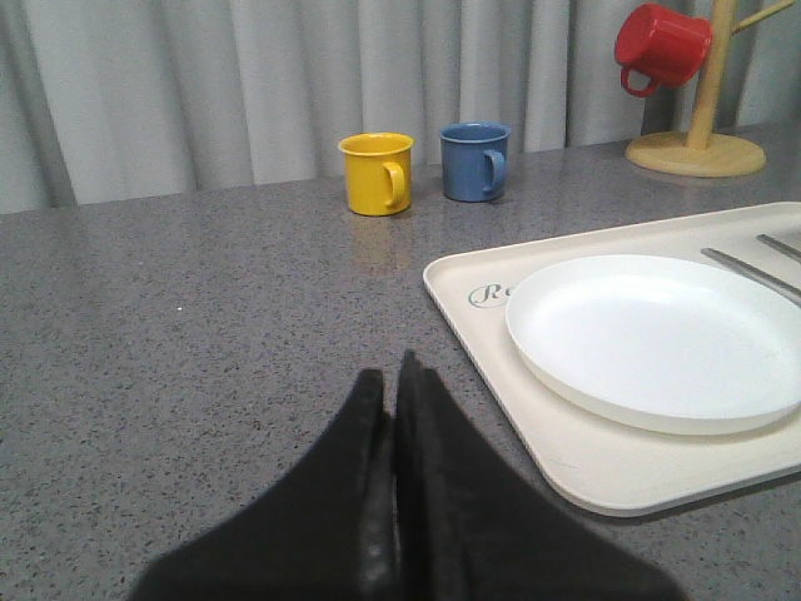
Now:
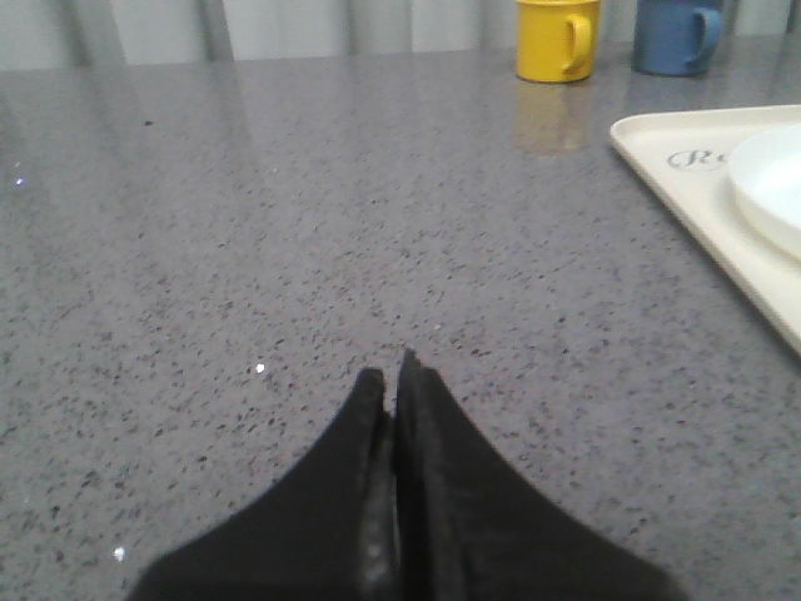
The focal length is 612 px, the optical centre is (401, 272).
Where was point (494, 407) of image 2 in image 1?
hidden
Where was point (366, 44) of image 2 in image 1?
[210, 178]
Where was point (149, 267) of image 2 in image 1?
[15, 474]
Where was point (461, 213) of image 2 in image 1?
[303, 373]
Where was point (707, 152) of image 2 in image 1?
[498, 286]
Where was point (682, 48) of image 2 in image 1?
[479, 180]
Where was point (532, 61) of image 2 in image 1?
[360, 200]
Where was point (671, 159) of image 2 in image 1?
[470, 297]
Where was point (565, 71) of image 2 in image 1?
[388, 207]
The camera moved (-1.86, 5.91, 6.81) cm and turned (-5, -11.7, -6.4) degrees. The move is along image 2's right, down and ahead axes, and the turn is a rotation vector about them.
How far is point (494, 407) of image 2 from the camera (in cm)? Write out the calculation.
Same point in image 1: hidden, so can't triangulate
Estimated depth ≈ 20.7 cm
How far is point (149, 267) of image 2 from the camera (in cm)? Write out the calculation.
Same point in image 1: (15, 474)
Lens distortion: small
With the camera's turn undone = (15, 474) rotated by (5, 11.7, 6.4) degrees = (163, 367)
Parallax in y = 367 − 267 = 100 px
Pixels from centre = 367 − 272 = 95 px
Depth = (focal length × move down − pixels from centre × move ahead) ÷ parallax = (612 × 5.91 − 95 × 6.81) ÷ 100 = (3616.92 − 646.95) ÷ 100 = 2969.97 ÷ 100 = 29.7 cm
